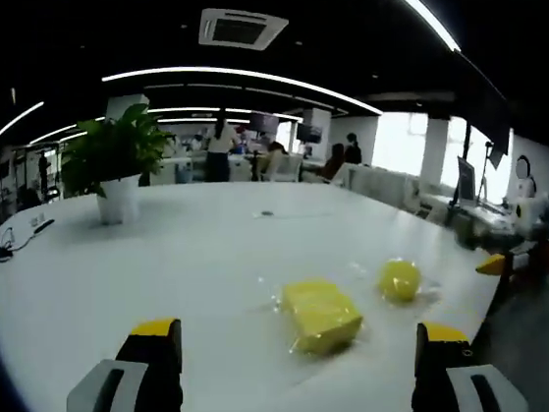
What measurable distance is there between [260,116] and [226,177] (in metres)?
1.25

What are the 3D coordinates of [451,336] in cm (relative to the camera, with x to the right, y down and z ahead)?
(8.2, 6.1, 5.6)

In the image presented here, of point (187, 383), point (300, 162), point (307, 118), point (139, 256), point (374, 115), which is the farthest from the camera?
point (307, 118)

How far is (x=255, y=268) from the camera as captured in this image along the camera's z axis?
1.128 ft

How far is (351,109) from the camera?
555.0cm

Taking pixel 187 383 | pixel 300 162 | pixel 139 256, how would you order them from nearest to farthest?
pixel 187 383 → pixel 139 256 → pixel 300 162

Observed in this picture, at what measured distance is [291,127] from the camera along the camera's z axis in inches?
245.64

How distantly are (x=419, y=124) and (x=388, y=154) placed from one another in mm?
1266

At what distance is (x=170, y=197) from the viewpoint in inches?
30.05

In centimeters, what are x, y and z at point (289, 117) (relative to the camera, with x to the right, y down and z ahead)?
(40.7, -285.1, 626.9)

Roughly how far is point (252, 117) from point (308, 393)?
351.8cm

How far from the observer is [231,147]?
2798 mm

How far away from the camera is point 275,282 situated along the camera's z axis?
30.9 cm

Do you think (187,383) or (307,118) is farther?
(307,118)

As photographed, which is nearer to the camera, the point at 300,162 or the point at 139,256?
the point at 139,256

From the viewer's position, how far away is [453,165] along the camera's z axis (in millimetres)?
3291

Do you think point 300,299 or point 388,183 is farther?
point 388,183

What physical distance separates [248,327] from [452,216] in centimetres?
102.0

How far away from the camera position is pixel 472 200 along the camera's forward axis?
72.2cm

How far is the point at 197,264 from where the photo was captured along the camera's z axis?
341 millimetres

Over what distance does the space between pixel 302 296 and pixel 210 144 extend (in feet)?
9.19

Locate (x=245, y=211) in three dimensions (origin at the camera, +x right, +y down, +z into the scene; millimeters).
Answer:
(-92, 18, 645)

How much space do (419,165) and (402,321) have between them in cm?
522.0
